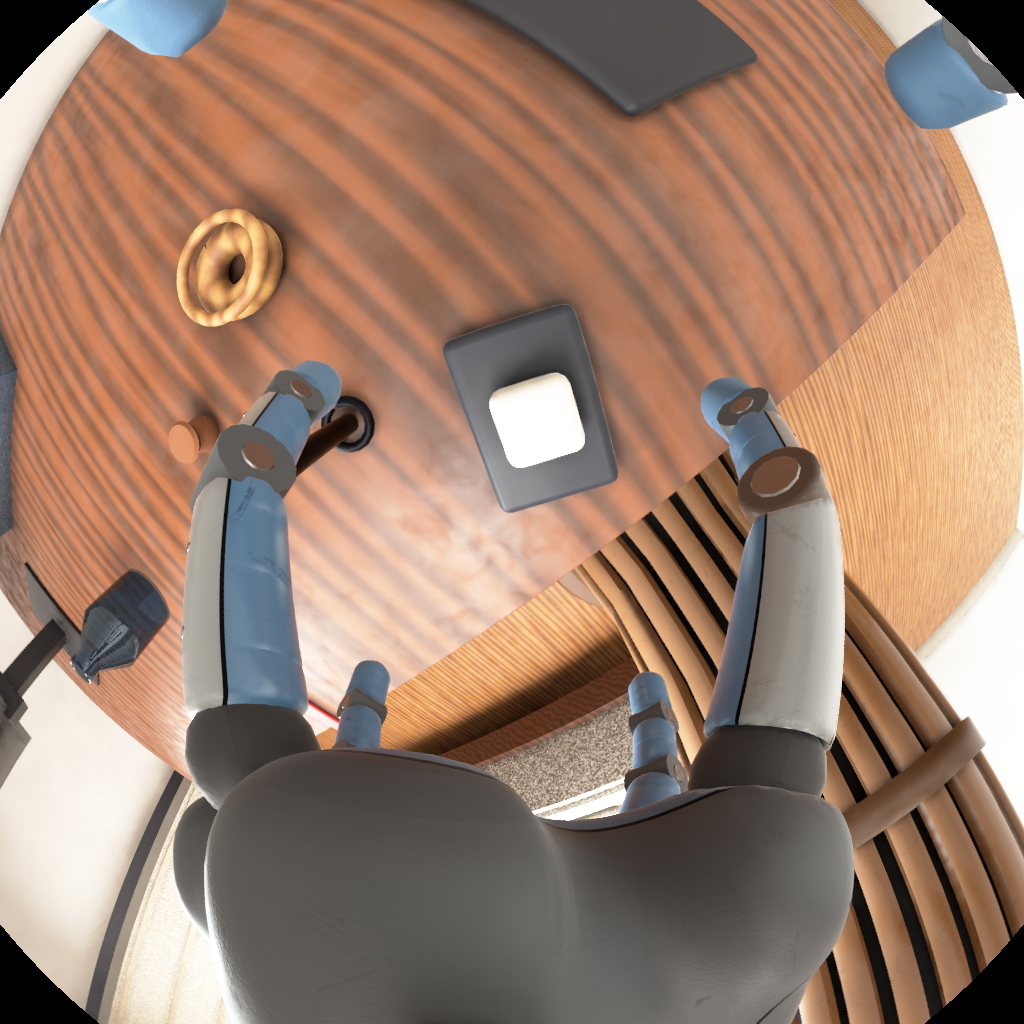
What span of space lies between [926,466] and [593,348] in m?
1.933

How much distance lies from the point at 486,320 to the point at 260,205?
0.205 meters

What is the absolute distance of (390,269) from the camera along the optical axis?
0.730 ft

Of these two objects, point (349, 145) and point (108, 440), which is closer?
point (349, 145)

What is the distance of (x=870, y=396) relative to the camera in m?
0.941

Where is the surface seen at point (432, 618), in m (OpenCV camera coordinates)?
(-0.073, 0.098, 0.351)

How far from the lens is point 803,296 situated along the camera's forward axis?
219 millimetres

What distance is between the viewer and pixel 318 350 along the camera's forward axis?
0.245m

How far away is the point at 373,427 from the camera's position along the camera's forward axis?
0.879ft

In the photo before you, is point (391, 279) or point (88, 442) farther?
point (88, 442)

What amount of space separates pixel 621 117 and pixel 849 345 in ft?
4.160

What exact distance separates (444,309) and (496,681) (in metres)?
1.472

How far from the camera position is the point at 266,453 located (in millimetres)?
78

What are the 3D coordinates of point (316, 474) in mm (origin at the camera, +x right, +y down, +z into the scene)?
(-155, -30, 288)

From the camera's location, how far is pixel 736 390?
112 mm

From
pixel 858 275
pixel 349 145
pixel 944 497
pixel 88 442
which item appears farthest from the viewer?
pixel 944 497

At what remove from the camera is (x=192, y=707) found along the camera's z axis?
0.041m

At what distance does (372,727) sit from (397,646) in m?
0.219

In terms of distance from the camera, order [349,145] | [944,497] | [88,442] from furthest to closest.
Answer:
[944,497]
[88,442]
[349,145]

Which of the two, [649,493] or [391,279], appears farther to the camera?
[649,493]

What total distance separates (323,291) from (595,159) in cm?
20.8

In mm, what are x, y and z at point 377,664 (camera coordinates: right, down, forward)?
(-75, 85, 201)

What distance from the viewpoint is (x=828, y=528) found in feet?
0.198
